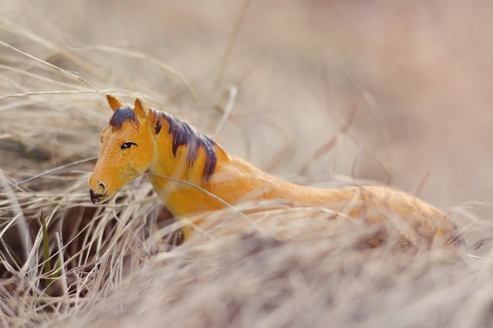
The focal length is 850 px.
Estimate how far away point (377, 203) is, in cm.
25.3
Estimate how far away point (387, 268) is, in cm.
22.7
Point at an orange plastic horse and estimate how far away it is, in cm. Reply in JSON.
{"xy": [227, 176], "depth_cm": 25.0}
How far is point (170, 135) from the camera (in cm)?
24.2
